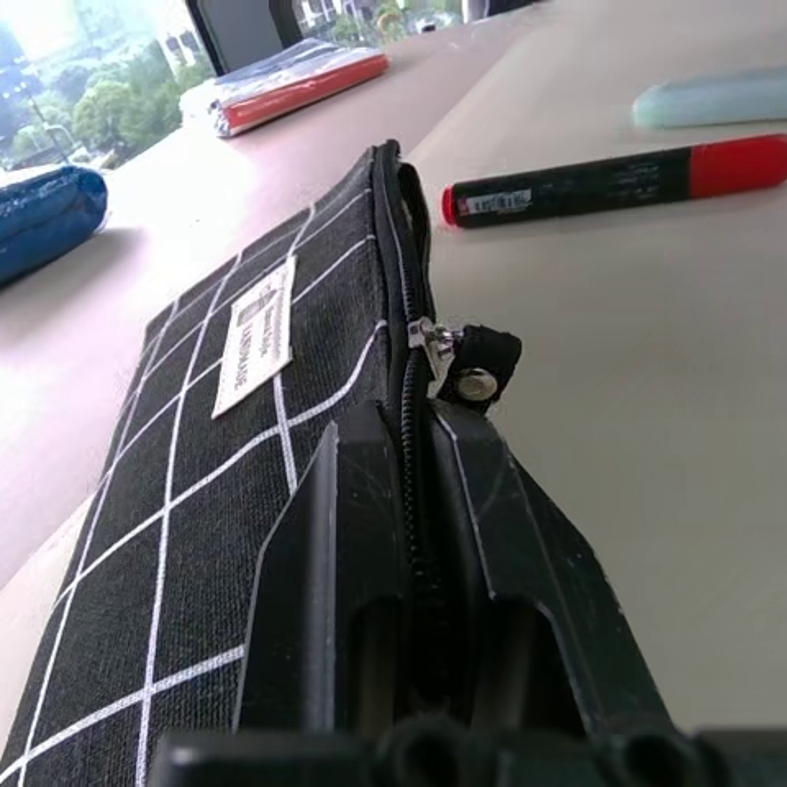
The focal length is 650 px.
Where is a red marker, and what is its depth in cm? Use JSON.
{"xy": [755, 163], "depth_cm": 20.3}
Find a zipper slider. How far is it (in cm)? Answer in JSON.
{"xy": [427, 336], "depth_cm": 11.7}
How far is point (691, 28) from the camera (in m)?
0.37
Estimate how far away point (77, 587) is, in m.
0.15
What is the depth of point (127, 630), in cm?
12.9
